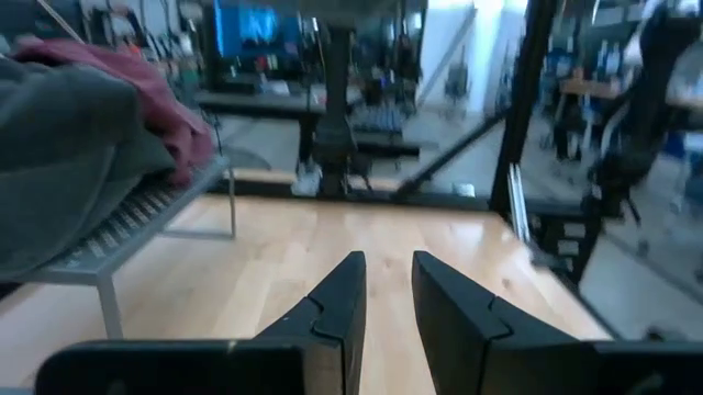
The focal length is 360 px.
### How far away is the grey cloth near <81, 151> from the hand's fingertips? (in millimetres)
286 millimeters

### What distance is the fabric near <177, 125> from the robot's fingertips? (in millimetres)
354 millimeters

